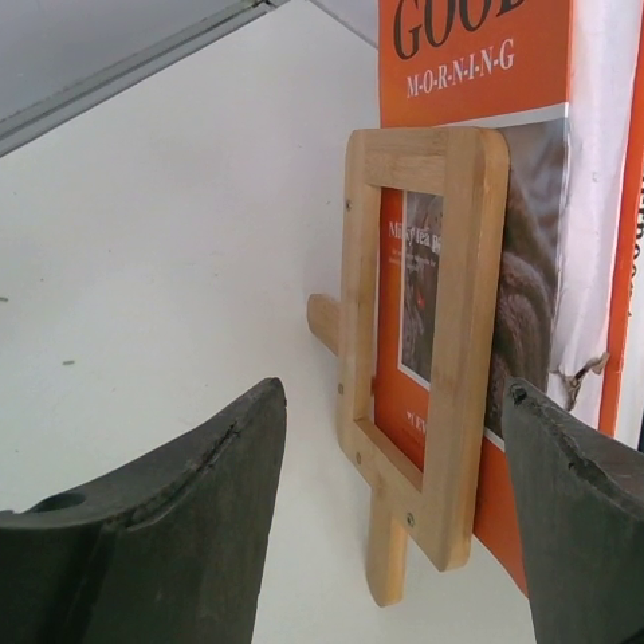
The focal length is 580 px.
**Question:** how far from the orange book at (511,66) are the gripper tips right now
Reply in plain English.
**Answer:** The orange book at (511,66) is 13.8 cm away.

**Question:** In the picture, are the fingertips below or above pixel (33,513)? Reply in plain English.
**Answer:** The fingertips appear above pixel (33,513) in the picture.

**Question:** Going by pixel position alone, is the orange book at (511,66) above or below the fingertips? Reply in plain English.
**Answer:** In the picture, the orange book at (511,66) is above the fingertips.

